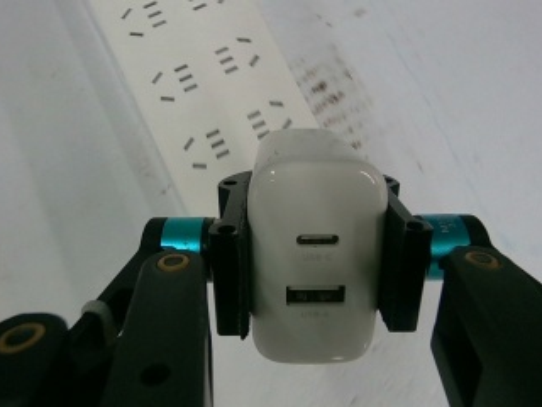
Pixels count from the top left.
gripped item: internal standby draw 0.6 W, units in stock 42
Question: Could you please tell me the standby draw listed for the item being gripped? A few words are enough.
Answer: 0.6 W

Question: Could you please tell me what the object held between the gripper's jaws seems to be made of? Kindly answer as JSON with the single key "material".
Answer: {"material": "plastic"}

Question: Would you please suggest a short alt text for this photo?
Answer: Robot gripper holding a USB charger

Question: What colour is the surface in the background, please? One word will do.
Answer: White

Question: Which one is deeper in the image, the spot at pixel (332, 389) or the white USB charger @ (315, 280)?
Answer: spot at pixel (332, 389)

